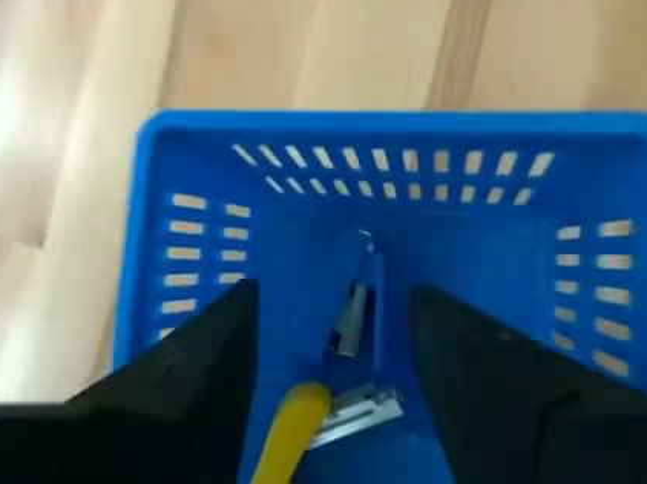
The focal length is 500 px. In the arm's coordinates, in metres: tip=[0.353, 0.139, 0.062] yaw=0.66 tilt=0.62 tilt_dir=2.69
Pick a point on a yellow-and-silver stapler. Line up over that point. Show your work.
Yellow-and-silver stapler: pixel (325, 394)
Where the gripper would land: (366, 304)
Error right in the image ~ -0.014 m
Error up in the image ~ -0.026 m
Image right, in the arm's axes = (cos(yaw), sin(yaw)) = (cos(0.66), sin(0.66)) = (0.790, 0.613)
Image up, in the arm's axes = (-sin(yaw), cos(yaw)) = (-0.613, 0.790)
Move = error right * image right + error up * image up = -0.014 * (0.790, 0.613) + (-0.026) * (-0.613, 0.790) = (0.005, -0.029) m
New position = tip + move = (0.353, 0.139) + (0.005, -0.029) = (0.358, 0.110) m
Length of the move = sqrt(0.005**2 + (-0.029)**2) = 0.029 m
Lined up already (within 0.02 m)? 0.029 >= 0.02, so no
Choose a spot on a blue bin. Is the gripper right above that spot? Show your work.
Blue bin: pixel (177, 166)
Where the gripper would land: (366, 304)
Error right in the image ~ -0.038 m
Error up in the image ~ 0.033 m
Image right, in the arm's axes = (cos(yaw), sin(yaw)) = (cos(0.66), sin(0.66)) = (0.790, 0.613)
Image up, in the arm's axes = (-sin(yaw), cos(yaw)) = (-0.613, 0.790)
Move = error right * image right + error up * image up = -0.038 * (0.790, 0.613) + 0.033 * (-0.613, 0.790) = (-0.050, 0.003) m
New position = tip + move = (0.353, 0.139) + (-0.050, 0.003) = (0.303, 0.142) m
Length of the move = sqrt((-0.050)**2 + 0.003**2) = 0.050 m
Lined up (within 0.02 m)? 0.050 >= 0.02, so no
